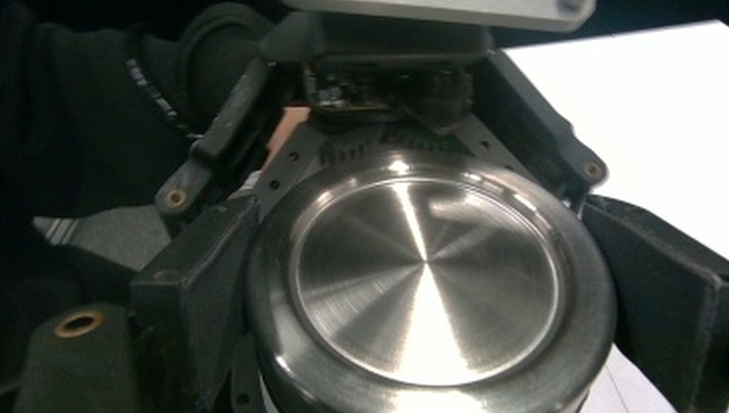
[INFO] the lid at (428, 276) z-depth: 7.5 cm.
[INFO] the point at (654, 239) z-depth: 7.3 cm.
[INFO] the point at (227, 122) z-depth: 12.5 cm.
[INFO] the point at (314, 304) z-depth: 7.2 cm.
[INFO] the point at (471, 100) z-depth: 13.9 cm.
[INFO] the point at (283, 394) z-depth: 6.7 cm.
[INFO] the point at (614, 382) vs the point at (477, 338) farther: The point at (614, 382).
